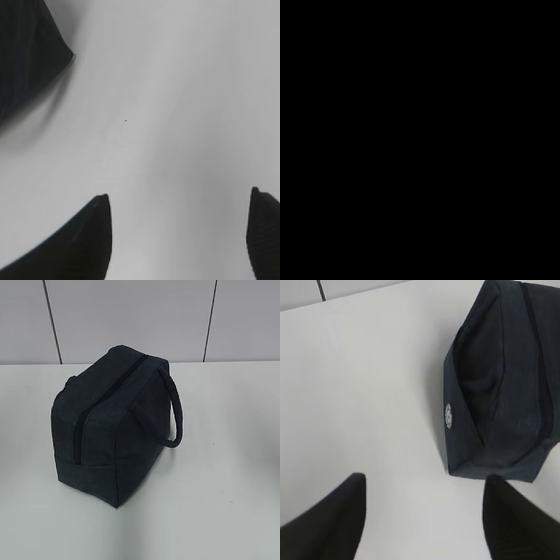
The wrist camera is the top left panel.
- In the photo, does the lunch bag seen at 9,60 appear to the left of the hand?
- yes
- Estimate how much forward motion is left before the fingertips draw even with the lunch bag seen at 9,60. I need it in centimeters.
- roughly 22.1 centimeters
